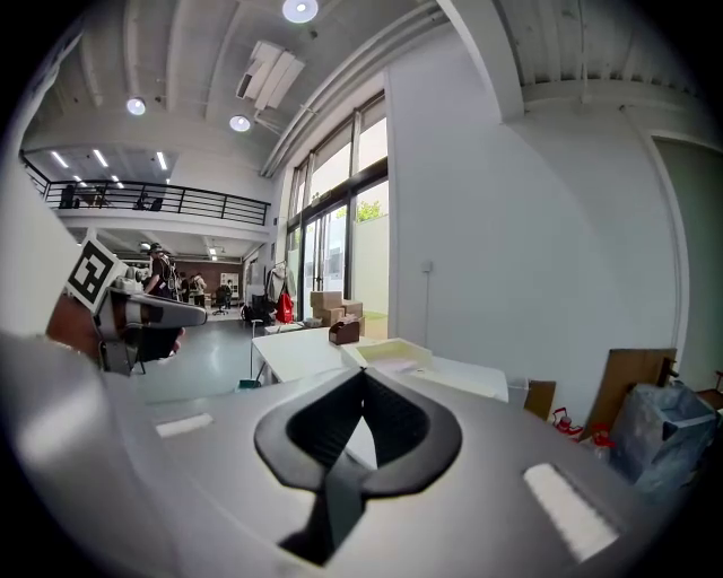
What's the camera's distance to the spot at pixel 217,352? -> Its depth is about 231 centimeters.
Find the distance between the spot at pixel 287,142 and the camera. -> I'd say 342 centimeters.
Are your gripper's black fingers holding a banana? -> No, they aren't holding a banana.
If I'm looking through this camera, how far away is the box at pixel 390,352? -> The box at pixel 390,352 sits about 78 centimeters away.
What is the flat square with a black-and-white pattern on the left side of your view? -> It is a printed fiducial marker, the kind used for tracking position.
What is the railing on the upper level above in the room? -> The black railing runs along the edge of the upper-level balcony, above the open floor area.
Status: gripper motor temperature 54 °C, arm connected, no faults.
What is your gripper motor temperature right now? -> My gripper motor temperature is 54 °C.
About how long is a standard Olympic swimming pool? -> 50 metres
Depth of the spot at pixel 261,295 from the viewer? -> It's roughly 442 centimeters from the lens.
